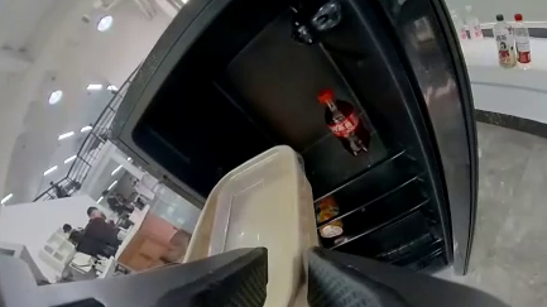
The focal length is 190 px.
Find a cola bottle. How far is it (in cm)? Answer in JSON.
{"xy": [342, 119], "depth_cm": 37.7}
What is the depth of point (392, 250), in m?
0.756
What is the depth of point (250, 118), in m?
0.585
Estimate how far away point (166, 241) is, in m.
1.920
